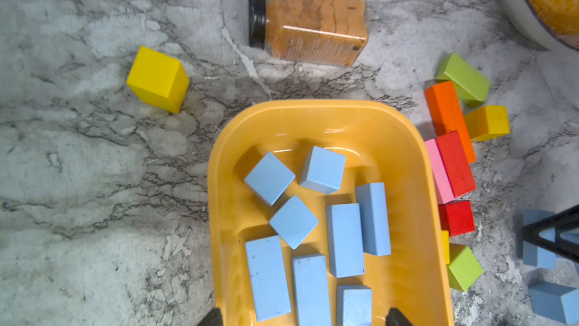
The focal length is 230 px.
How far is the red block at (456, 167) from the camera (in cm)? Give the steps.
True size ≈ 5.7 cm
Opposite edges: (446, 134), (465, 193)
Size in the image = √((465 − 446)² + (193 − 134)²) = 62 px
Distance = focal length × true size / size in the image = 230 × 5.7 / 62 = 21.1 cm
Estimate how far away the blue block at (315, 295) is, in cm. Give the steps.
True size ≈ 2.9 cm
Opposite edges: (294, 297), (328, 294)
Size in the image = √((328 − 294)² + (297 − 294)²) = 34 px
Distance = focal length × true size / size in the image = 230 × 2.9 / 34 = 19.6 cm
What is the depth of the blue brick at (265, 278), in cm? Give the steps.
True size ≈ 2.8 cm
Opposite edges: (251, 281), (286, 275)
Size in the image = √((286 − 251)² + (281 − 275)²) = 36 px
Distance = focal length × true size / size in the image = 230 × 2.8 / 36 = 17.9 cm
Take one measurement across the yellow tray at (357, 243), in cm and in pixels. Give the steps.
True size ≈ 16.1 cm
Opposite edges: (212, 254), (440, 237)
Size in the image = √((440 − 212)² + (254 − 237)²) = 229 px
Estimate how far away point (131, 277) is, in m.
0.180
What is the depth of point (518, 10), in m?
0.273
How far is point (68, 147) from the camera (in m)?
0.178
